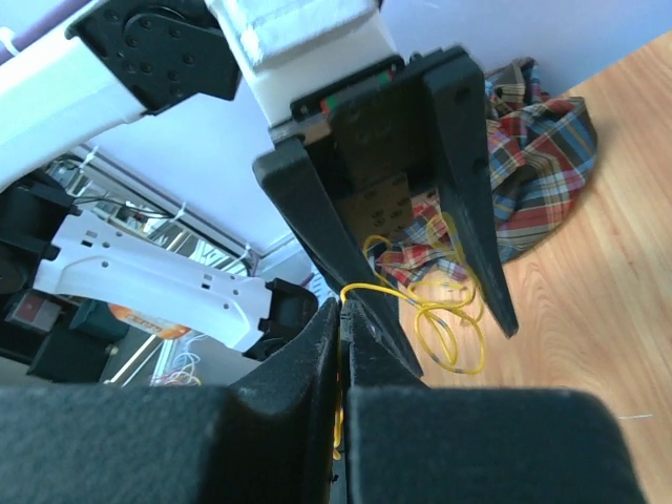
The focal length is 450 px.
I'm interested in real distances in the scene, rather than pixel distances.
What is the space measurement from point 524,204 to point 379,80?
326mm

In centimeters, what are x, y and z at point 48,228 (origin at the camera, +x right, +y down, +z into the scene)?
(-23.7, -2.0, 38.5)

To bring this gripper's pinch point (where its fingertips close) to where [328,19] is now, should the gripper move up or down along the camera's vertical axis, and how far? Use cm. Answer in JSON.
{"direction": "up", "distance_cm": 8.9}

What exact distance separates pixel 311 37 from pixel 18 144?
231mm

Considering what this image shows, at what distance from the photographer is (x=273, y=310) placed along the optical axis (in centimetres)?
46.9

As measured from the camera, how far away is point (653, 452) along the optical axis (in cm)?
30.0

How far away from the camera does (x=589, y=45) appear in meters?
0.53

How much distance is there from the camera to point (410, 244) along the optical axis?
0.56 meters

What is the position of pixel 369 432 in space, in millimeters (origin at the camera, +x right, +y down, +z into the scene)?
(2, 13, 32)

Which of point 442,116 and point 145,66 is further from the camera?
point 145,66

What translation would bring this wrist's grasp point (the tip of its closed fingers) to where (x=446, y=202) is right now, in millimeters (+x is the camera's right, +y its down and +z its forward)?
(48, -41, 54)

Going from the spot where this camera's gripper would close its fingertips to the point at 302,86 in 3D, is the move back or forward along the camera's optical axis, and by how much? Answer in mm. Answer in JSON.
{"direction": "forward", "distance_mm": 23}

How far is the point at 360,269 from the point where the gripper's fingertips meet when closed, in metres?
0.05

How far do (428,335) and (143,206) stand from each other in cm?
52.6

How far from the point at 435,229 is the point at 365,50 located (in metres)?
0.35

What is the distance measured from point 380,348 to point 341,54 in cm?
11.6

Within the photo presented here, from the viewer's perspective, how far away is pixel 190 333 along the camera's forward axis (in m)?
0.89

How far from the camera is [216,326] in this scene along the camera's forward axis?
447 mm

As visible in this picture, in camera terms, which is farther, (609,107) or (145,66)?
(609,107)

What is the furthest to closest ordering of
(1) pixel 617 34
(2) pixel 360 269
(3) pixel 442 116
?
(1) pixel 617 34 → (2) pixel 360 269 → (3) pixel 442 116

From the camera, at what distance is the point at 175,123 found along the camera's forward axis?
2.182ft

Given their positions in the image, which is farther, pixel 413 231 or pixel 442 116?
pixel 413 231

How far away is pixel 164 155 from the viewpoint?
2.338 ft

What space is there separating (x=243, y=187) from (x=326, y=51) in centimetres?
61.3

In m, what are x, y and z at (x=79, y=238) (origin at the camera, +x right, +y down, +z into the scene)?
(-0.215, -0.011, 0.390)

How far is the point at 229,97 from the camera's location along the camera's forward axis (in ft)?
0.80

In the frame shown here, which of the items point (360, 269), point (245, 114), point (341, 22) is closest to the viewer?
point (341, 22)
